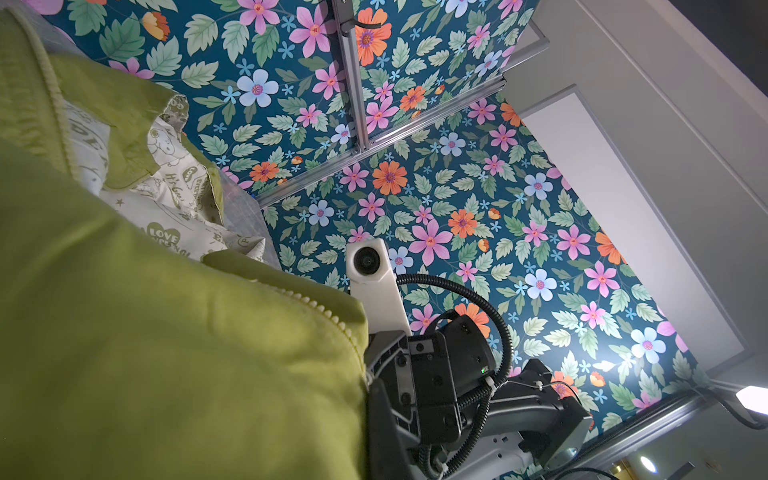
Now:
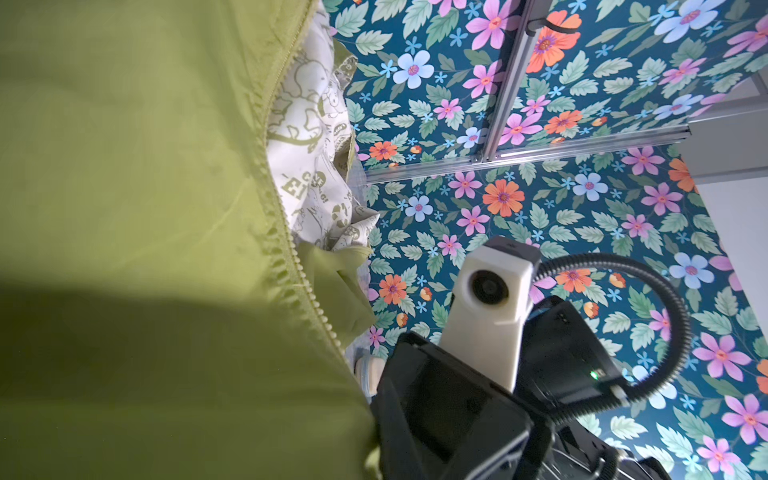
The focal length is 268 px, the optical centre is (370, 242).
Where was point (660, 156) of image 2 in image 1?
[492, 104]
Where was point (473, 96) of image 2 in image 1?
[327, 98]
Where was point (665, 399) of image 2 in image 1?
[551, 291]
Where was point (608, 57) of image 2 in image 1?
[421, 38]
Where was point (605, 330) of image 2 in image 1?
[498, 257]
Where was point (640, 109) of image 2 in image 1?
[464, 71]
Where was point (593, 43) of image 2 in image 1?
[404, 30]
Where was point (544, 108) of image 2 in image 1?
[392, 91]
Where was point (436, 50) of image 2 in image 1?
[271, 66]
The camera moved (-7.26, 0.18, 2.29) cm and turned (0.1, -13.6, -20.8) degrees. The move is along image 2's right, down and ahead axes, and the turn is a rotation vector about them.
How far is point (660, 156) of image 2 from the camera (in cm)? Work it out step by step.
Match in image 1: (492, 104)
Lens distortion: small, but non-square pixels can throw off triangulation
Depth by eye: about 75.3 cm
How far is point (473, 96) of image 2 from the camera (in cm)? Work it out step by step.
Match in image 1: (327, 98)
Lens distortion: small, but non-square pixels can throw off triangulation
Depth by eye: about 63.4 cm
